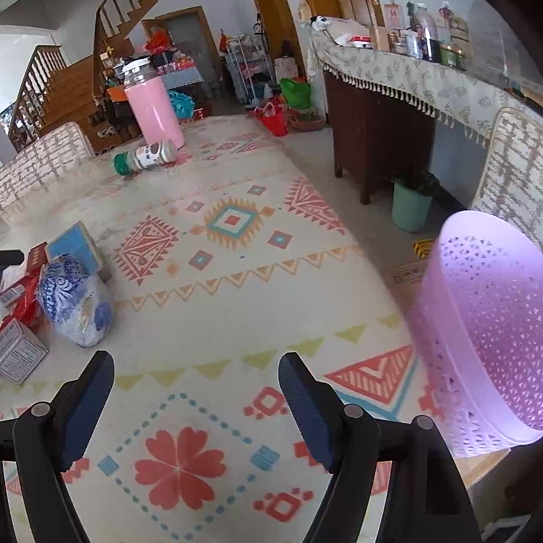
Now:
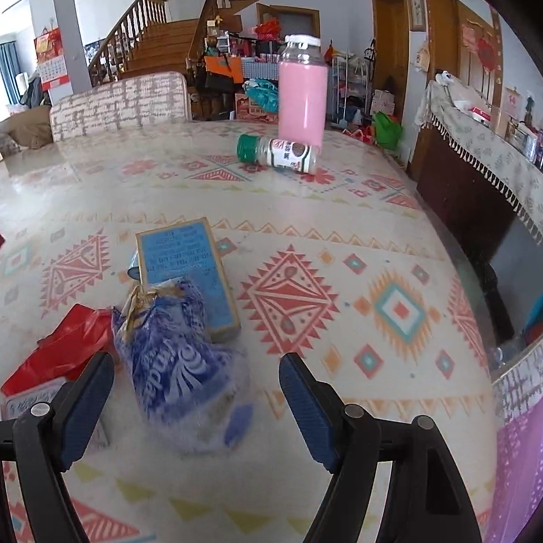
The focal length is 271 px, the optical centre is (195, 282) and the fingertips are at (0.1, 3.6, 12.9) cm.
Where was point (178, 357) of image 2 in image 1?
[56, 284]
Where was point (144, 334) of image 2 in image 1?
[41, 281]
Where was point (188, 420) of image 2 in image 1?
[71, 318]
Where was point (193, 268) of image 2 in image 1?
[75, 249]
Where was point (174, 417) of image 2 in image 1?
[63, 318]
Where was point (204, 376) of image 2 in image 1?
[71, 290]
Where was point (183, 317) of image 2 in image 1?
[64, 270]
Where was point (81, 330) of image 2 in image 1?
[22, 307]
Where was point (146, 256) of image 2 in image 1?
[51, 255]
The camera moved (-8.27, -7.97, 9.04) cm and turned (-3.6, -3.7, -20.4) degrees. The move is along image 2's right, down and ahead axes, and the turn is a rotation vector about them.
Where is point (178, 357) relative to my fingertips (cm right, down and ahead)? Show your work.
Same point in image 1: (56, 284)
Lens distortion: too large to triangulate
Depth ~ 11.2 cm
Right of the camera = (x - centre x) * depth / focal length = (178 - 195) * 11.2 / 271 = -0.7 cm
Down from the camera = (y - centre y) * depth / focal length = (357 - 282) * 11.2 / 271 = 3.1 cm
Offset = (right, down, depth) - fingertips = (-0.7, 3.1, 11.2) - (0.1, 3.6, 12.9) = (-0.8, -0.5, -1.7) cm
Would closing now pinch that exact spot? yes
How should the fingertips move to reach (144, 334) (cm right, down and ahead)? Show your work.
Same point in image 1: (41, 281)
Lens distortion: too large to triangulate
Depth ~ 12.0 cm
Right of the camera = (x - centre x) * depth / focal length = (144 - 195) * 12.0 / 271 = -2.3 cm
Down from the camera = (y - centre y) * depth / focal length = (334 - 282) * 12.0 / 271 = 2.3 cm
Offset = (right, down, depth) - fingertips = (-2.3, 2.3, 12.0) - (0.1, 3.6, 12.9) = (-2.4, -1.3, -0.9) cm
Would closing now pinch that exact spot? maybe
